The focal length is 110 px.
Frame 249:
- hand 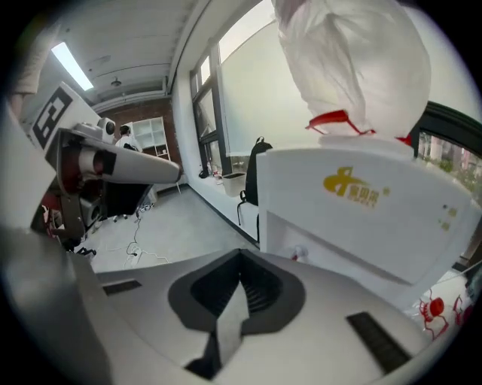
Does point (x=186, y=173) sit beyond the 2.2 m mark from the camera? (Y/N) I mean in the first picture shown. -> Y.
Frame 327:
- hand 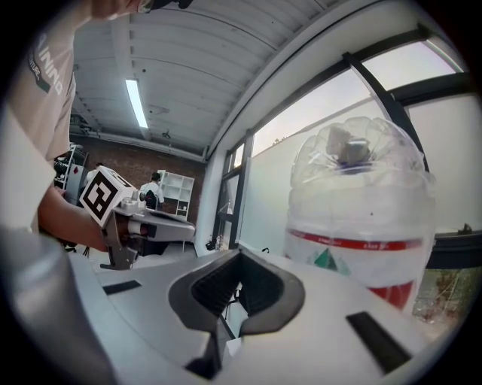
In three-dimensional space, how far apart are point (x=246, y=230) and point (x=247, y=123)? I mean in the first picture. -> Roughly 1.09 m.
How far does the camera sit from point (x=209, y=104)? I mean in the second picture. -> Roughly 1.67 m.
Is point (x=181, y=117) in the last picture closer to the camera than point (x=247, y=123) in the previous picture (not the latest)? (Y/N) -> N.
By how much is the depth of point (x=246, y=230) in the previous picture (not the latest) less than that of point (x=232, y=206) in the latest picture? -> 0.93 m.
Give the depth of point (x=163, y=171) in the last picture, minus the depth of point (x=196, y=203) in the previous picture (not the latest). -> 0.74 m.
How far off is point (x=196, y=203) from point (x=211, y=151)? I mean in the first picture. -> Roughly 1.02 m.
